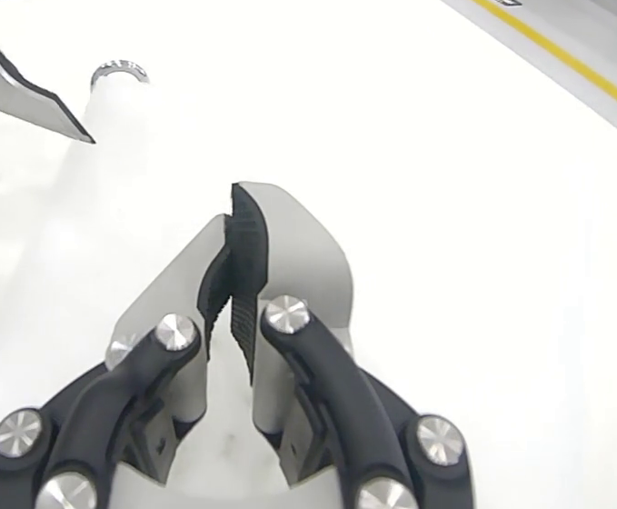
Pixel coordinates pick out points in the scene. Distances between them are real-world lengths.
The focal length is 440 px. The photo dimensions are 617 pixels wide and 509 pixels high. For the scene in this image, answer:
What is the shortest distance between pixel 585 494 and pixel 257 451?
0.13 metres

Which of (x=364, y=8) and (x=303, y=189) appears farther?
(x=364, y=8)

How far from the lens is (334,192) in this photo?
10.81 inches

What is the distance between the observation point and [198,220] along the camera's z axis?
24.6 cm

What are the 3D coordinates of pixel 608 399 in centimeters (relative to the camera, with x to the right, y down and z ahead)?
(13.2, 6.4, 22.4)

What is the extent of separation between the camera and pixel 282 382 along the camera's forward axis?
0.09 meters

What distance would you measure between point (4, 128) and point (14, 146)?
2.5 cm

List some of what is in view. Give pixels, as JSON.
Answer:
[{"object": "padlock", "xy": [120, 72]}]

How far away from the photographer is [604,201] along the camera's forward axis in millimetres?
307

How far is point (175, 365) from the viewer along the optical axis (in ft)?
0.26

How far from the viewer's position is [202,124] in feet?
0.97

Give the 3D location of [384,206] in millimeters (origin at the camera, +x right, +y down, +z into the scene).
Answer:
(45, -29, 273)

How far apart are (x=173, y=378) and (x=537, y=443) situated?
0.18 m

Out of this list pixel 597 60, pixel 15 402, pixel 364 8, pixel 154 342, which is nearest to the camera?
pixel 154 342

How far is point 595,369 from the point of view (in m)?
0.23

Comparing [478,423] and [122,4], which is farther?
[122,4]

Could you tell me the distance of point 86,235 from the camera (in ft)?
0.75

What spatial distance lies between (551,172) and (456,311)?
0.14 m
